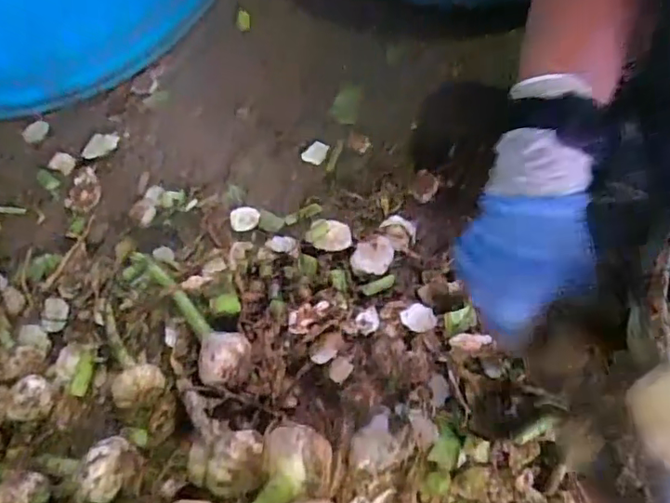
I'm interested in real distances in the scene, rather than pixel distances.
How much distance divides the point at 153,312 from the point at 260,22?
45.2 cm

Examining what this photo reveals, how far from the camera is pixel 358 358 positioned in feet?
1.71

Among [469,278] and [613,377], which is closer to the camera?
[469,278]

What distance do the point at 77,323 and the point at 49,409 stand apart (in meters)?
0.08

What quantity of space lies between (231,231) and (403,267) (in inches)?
7.59

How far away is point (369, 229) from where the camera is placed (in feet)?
1.90

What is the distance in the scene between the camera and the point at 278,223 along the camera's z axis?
59.9cm

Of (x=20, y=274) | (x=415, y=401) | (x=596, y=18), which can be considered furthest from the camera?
(x=20, y=274)

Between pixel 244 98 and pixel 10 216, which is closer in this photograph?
pixel 10 216

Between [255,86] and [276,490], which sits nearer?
[276,490]

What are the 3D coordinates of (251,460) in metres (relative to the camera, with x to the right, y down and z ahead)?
(-0.063, 0.163, 0.443)

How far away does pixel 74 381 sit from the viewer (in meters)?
0.54

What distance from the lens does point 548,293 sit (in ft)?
1.05

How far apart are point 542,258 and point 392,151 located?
0.34 meters

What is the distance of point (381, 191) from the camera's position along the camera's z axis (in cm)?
60.5

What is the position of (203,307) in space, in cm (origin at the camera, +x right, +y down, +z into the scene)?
(-12.4, 5.1, 52.8)

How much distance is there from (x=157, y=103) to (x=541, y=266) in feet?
1.79

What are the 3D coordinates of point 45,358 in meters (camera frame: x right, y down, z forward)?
(-0.281, 0.102, 0.563)

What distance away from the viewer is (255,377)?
52.1 centimetres

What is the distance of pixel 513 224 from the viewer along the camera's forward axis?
1.093 ft

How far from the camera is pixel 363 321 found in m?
0.53

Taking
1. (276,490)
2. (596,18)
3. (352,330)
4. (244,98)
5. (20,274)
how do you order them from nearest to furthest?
(596,18), (276,490), (352,330), (20,274), (244,98)

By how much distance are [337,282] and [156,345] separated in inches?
7.23
